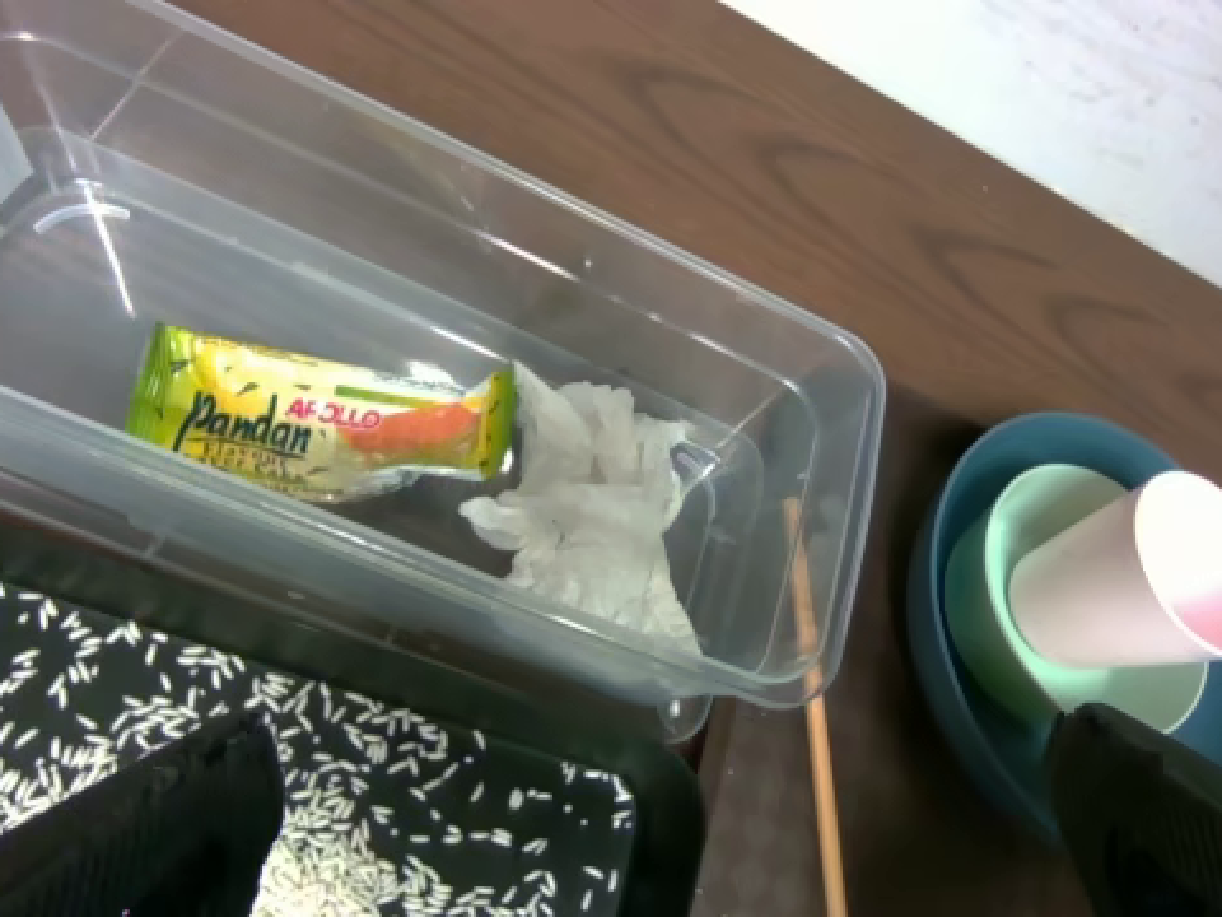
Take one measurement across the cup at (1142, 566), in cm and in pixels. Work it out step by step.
Physical span ~ 6.8 cm
Edges: (1138, 489), (1149, 662)
Span in the image = sqrt((1149 - 1138)**2 + (662 - 489)**2) = 173 px
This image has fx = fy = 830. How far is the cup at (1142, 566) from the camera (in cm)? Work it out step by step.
Distance = focal length * physical span / span in the image = 830 * 6.8 / 173 = 32.6 cm
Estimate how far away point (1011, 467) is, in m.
0.38
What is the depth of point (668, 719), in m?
0.31
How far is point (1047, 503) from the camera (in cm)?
36.7
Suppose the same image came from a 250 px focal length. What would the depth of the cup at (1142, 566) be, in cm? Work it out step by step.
Distance = focal length * physical span / span in the image = 250 * 6.8 / 173 = 9.8 cm
